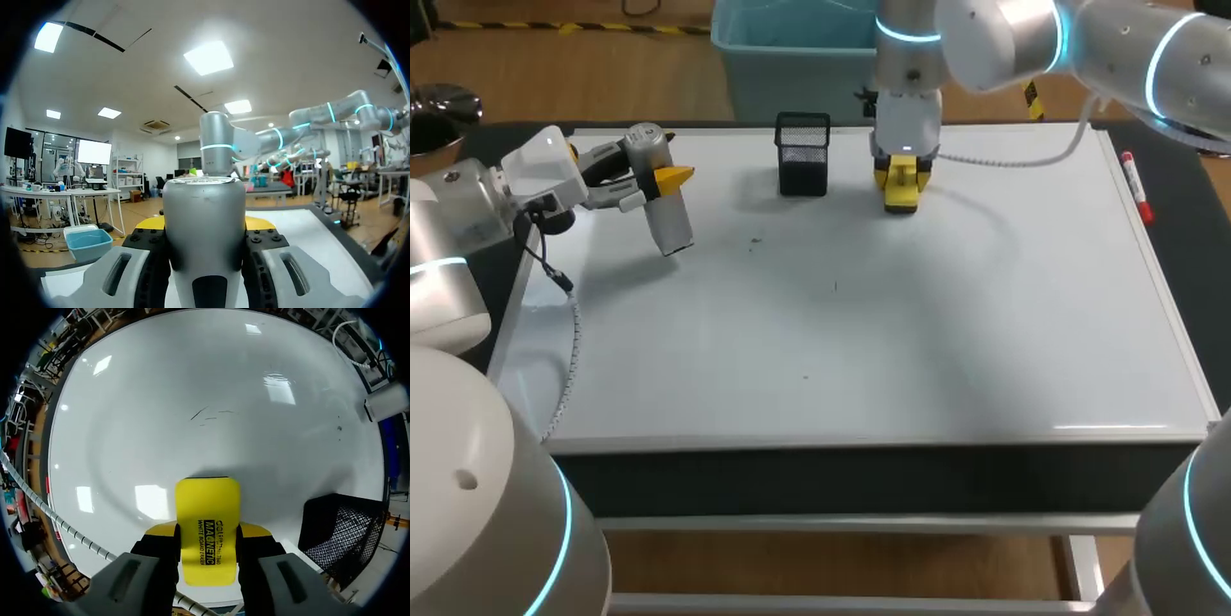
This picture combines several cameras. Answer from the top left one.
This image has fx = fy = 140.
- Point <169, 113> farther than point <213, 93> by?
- 0.9 m.
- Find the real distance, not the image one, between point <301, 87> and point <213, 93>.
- 2.0 m.
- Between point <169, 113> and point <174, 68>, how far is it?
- 1.8 m.
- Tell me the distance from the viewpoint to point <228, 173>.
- 0.4 m.
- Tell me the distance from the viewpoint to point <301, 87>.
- 2.1 m.
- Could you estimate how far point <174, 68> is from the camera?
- 1.8 m.
